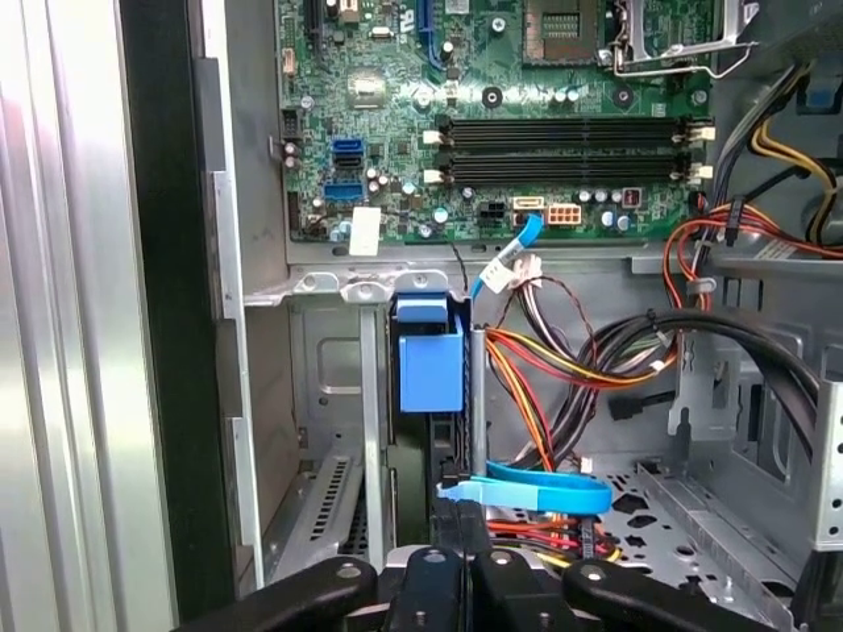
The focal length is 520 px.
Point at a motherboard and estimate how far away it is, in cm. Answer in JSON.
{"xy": [452, 119], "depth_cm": 29.7}
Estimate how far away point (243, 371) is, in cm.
16.6
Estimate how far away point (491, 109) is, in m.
0.30
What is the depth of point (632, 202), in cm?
30.1
